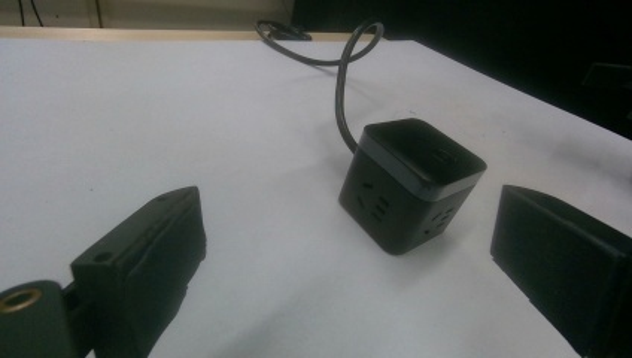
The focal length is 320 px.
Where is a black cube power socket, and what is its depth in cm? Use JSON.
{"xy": [413, 175], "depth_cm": 16.6}
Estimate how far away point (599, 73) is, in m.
0.346
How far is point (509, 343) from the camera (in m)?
0.167
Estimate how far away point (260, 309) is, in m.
0.148
